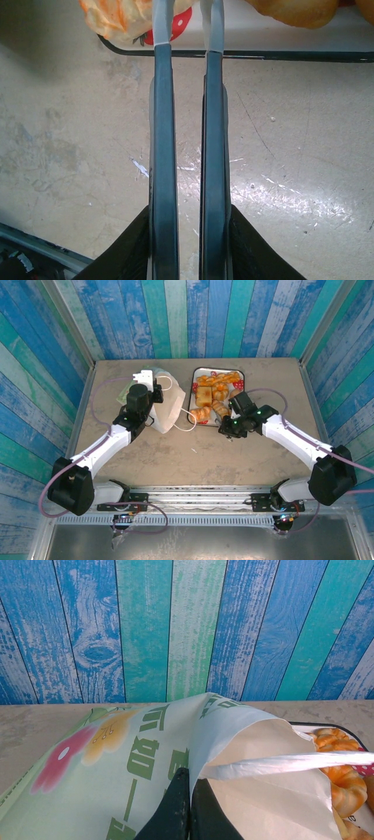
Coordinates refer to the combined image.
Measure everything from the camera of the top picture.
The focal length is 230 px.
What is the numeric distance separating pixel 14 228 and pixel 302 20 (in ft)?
1.77

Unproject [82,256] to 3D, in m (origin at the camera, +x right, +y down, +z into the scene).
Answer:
(-0.157, 0.179, 0.342)

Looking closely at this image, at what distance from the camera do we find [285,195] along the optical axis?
0.616 feet

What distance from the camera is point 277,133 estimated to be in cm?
18.1

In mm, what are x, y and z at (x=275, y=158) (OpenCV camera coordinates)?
(72, 16, 185)

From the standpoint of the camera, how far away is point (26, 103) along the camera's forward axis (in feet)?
1.05

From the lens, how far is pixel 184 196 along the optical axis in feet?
0.77

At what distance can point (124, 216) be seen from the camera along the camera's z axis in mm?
280

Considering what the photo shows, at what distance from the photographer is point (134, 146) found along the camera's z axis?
9.77 inches

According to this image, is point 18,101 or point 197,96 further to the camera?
point 18,101

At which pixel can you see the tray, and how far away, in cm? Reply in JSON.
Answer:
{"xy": [280, 55], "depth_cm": 15.2}

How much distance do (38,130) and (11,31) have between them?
5.26 inches

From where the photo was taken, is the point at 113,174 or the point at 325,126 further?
the point at 113,174

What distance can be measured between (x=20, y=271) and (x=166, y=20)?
485 millimetres

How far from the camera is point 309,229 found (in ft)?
0.61

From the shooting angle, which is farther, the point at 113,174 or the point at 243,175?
the point at 113,174

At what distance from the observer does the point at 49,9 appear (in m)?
0.26

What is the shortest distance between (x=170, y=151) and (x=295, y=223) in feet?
0.53
